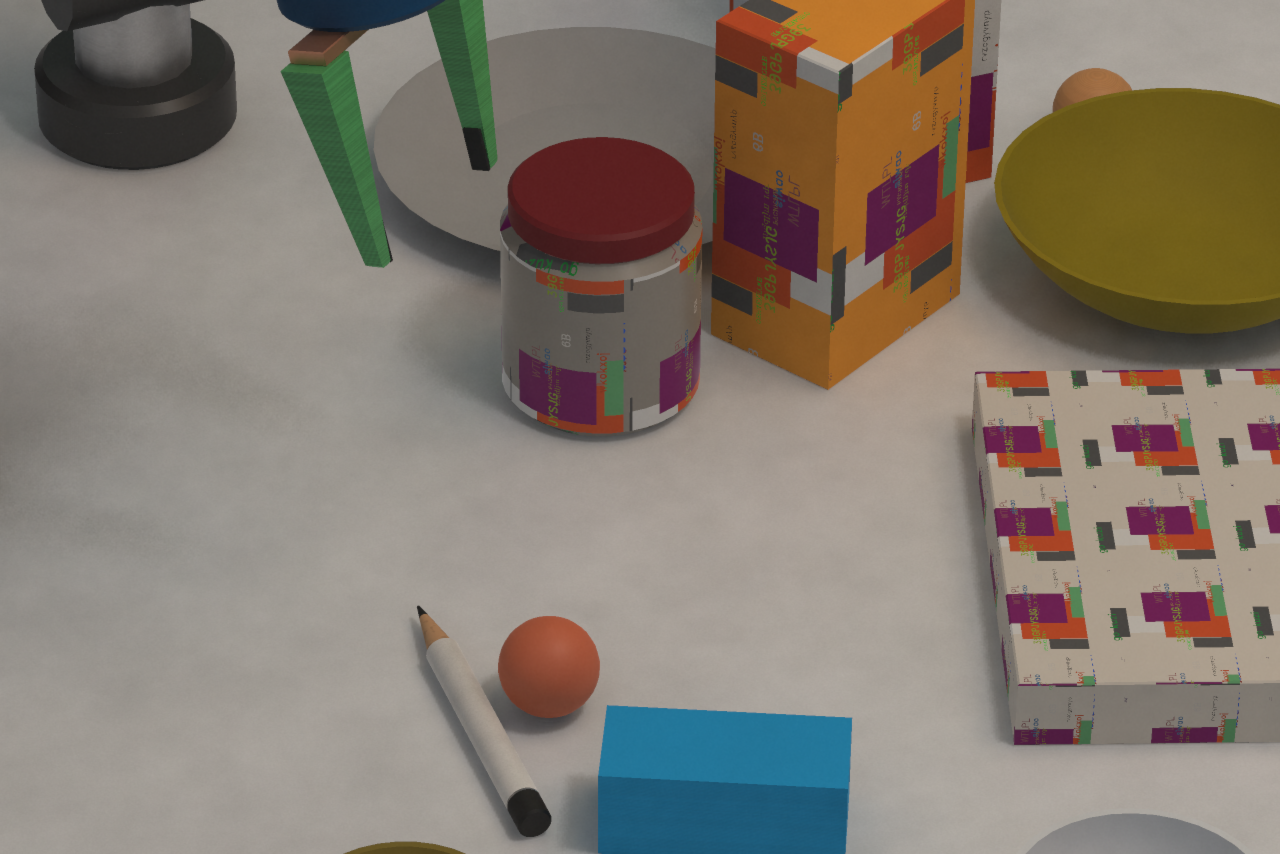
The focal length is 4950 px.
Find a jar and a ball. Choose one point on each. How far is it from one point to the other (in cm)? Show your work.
Jar: at (601, 286), depth ≈ 207.8 cm
Ball: at (549, 666), depth ≈ 195.1 cm
Gap across the image ≈ 15.5 cm
Depth gap = 207.8 - 195.1 = 12.7 cm
Distance = √(gap across the image² + depth gap²) = √(15.5² + 12.7²) = 20.0 cm
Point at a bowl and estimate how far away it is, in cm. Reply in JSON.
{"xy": [1153, 206], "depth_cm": 226.8}
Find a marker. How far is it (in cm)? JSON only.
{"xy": [484, 730], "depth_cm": 195.0}
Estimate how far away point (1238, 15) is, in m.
2.42
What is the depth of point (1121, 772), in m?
1.95
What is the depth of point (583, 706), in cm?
198.4
